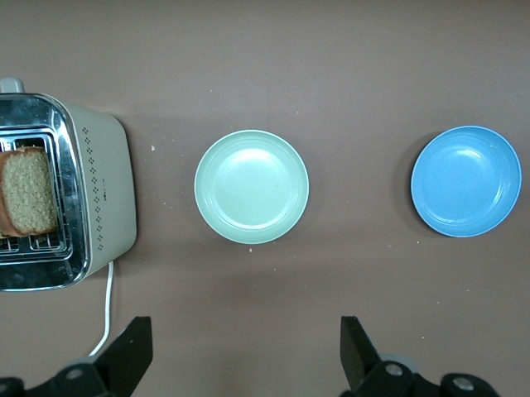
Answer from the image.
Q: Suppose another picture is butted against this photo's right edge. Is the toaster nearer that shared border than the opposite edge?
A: No.
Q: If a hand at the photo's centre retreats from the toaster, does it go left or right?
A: Right.
